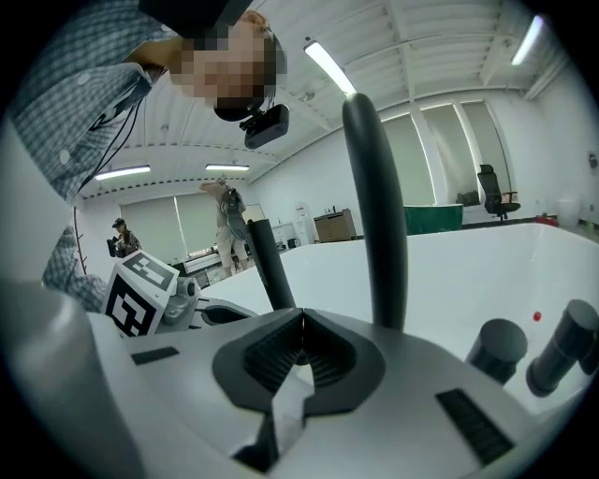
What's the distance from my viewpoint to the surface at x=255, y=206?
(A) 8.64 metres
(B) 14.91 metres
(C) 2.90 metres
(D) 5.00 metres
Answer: (D)
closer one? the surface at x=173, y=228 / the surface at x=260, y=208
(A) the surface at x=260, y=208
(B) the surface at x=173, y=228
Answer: (B)
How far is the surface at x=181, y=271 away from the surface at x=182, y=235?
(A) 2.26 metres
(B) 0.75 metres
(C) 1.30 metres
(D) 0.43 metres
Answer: (C)
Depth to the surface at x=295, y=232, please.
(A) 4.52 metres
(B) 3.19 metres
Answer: (A)
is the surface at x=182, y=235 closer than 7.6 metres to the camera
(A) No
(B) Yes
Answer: (B)
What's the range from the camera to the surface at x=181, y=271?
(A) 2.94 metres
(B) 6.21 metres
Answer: (A)
